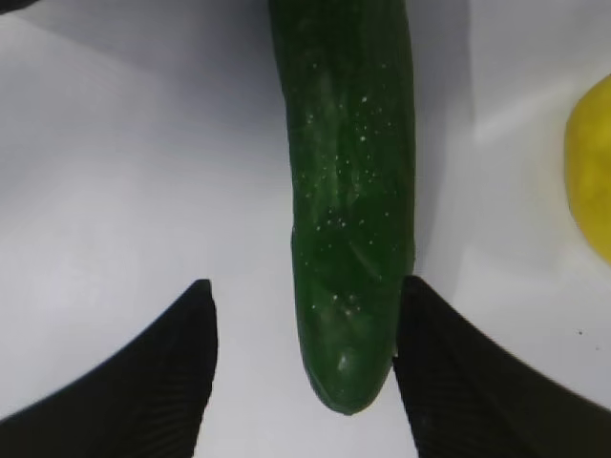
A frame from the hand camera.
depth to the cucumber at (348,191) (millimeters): 143
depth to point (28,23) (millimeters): 197
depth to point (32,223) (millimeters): 208
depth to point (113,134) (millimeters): 197
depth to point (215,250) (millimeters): 196
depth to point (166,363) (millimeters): 82
